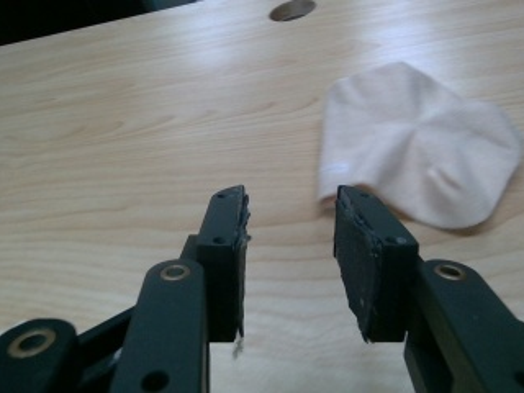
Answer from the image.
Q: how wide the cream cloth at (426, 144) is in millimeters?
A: 96 millimeters
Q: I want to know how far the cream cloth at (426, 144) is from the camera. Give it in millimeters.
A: 172 millimeters
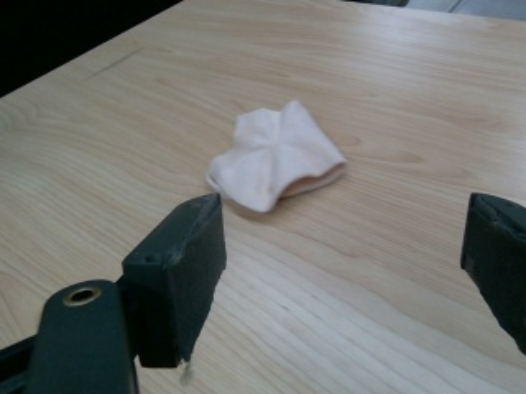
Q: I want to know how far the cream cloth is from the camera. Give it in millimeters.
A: 258 millimeters
